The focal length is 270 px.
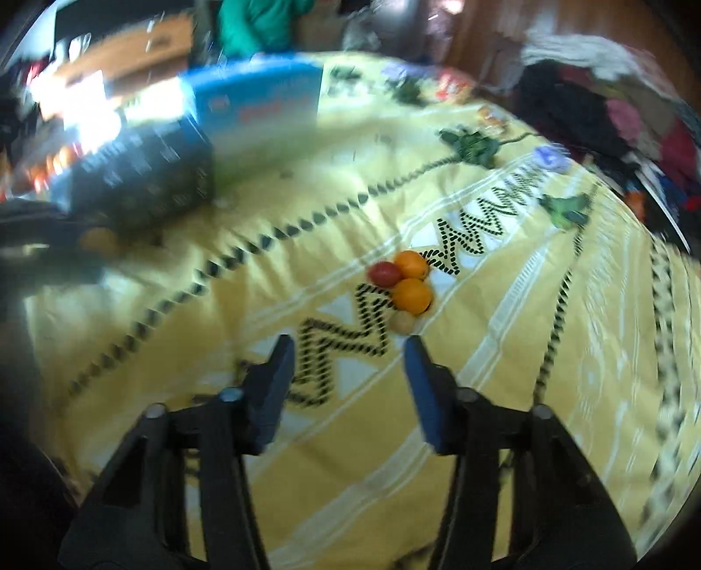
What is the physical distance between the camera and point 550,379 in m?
0.227

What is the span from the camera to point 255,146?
30.3 centimetres

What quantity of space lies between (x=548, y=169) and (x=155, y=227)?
92.3 cm

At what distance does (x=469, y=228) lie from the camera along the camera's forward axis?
0.351 metres

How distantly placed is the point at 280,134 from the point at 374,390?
0.324 m

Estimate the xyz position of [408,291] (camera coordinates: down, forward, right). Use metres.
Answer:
(0.011, 0.255, 0.061)

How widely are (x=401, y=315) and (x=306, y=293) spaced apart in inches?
3.57

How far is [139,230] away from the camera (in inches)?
8.37

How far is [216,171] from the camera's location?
0.936 feet

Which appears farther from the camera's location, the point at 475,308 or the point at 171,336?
the point at 475,308

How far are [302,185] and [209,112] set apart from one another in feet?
0.500

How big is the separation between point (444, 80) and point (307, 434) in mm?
954

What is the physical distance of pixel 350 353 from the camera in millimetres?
226

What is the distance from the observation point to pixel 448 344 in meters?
0.238

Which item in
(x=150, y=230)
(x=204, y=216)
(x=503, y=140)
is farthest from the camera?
(x=503, y=140)

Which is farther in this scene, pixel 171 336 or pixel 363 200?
pixel 363 200

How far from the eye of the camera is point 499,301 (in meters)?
0.284

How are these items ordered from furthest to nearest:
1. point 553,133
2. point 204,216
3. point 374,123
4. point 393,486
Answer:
point 553,133
point 374,123
point 204,216
point 393,486

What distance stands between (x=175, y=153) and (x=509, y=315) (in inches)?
15.46

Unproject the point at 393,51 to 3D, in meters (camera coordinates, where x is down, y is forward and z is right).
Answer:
(-2.139, 1.827, 0.451)

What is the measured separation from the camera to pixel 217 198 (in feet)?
0.963

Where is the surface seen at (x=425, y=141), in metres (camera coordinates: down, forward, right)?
(-0.271, 0.465, 0.157)

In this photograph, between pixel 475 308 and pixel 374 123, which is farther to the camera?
pixel 374 123
